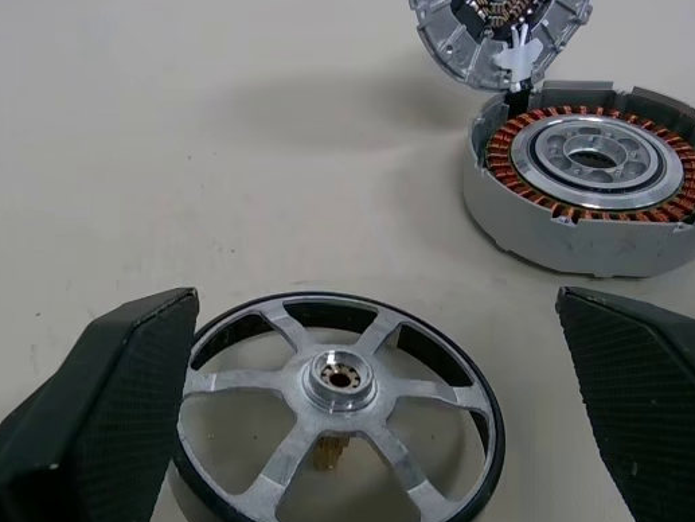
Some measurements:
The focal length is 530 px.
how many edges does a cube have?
A cube has 12 edges.
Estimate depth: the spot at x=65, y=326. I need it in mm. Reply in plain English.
The range from the camera to the spot at x=65, y=326 is 175 mm.
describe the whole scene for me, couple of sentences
Two black textured gripper fingers come in from the lower left and right, with a silver six-spoked wheel with a black rim between them. At the upper right is a grey round housing with a ring of copper coils and a metal center, and a clear cover with electronics sits next to it. Everything is on a light, slightly marked surface.
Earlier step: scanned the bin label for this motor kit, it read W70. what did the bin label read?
W70
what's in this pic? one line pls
A gripper's two black fingers are either side of a six-spoked metal rotor on a pale surface, with an open motor housing showing copper windings behind it.
